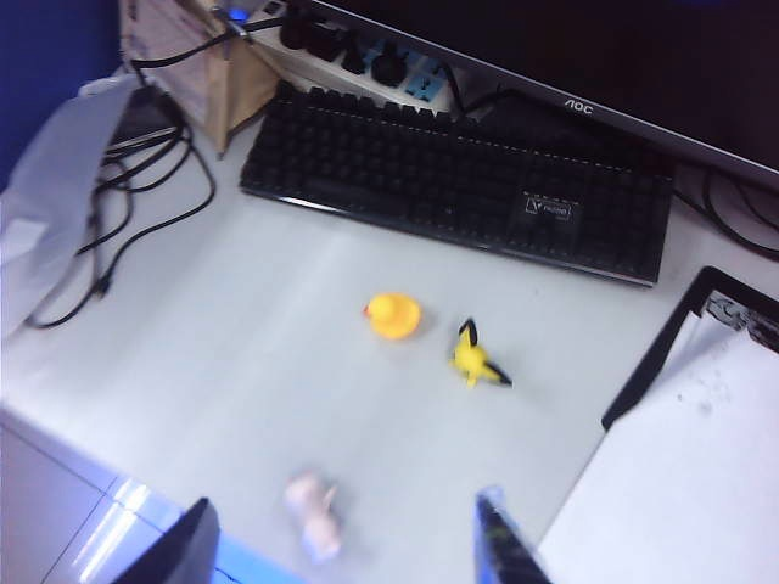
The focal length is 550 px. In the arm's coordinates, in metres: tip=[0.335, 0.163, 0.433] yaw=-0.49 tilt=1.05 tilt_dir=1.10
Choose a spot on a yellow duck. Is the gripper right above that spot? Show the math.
Yellow duck: at (393, 313)
Spot straight below the gripper: (403, 575)
Error right in the picture ≈ -0.011 m
Error up in the picture ≈ 0.213 m
Picture right, in the arm's axes = (cos(yaw), sin(yaw)) = (cos(-0.49), sin(-0.49)) = (0.882, -0.471)
Picture up, in the arm's axes = (-sin(yaw), cos(yaw)) = (0.471, 0.882)
Move = error right × picture right + error up × picture up = -0.011 × (0.882, -0.471) + 0.213 × (0.471, 0.882) = (0.091, 0.193) m
New position = tip + move = (0.335, 0.163) + (0.091, 0.193) = (0.426, 0.356) m
Distance to move = √(0.091² + 0.193²) = 0.213 m
Lined up (within 0.02 m)? 0.213 ≥ 0.02, so no
